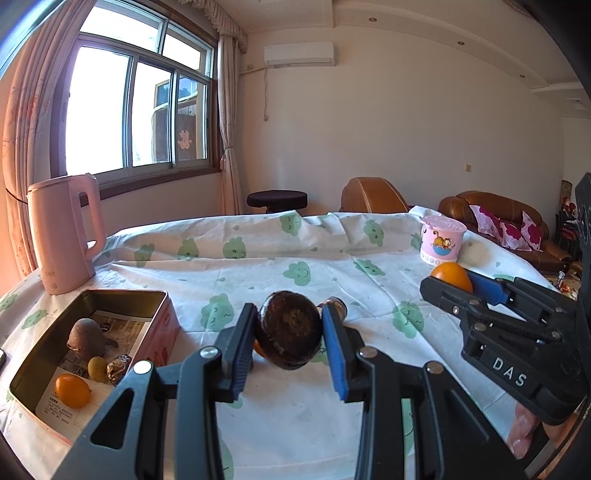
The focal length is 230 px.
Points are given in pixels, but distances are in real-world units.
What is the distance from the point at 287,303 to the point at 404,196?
2.667 metres

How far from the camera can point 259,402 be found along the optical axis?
157 millimetres

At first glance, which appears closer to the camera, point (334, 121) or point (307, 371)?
point (307, 371)

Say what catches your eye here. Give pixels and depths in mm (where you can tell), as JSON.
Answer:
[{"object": "small orange", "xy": [72, 390]}, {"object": "dark brown wrinkled fruit", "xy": [289, 340], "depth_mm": 101}, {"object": "pink kettle", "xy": [63, 236]}, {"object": "open tin box", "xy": [163, 314], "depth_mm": 201}, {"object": "small green fruit", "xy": [97, 368]}]

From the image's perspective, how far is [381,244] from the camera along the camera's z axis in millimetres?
445

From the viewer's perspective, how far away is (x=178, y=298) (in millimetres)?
290

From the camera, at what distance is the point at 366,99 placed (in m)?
1.983

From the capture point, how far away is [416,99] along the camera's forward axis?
6.039 ft

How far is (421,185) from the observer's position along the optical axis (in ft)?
7.304

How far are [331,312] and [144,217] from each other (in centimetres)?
156.3

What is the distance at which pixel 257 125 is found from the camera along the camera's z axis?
230.3 centimetres

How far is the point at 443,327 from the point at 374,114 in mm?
2550

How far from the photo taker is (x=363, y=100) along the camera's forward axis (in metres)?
1.996

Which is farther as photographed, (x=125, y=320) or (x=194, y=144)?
(x=194, y=144)

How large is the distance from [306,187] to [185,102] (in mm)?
1617

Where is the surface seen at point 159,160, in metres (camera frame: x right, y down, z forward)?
(-1.045, -0.749, 1.497)

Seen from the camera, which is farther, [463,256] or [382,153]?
[382,153]

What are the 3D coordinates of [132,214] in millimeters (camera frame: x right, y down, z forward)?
(-997, -242, 1173)
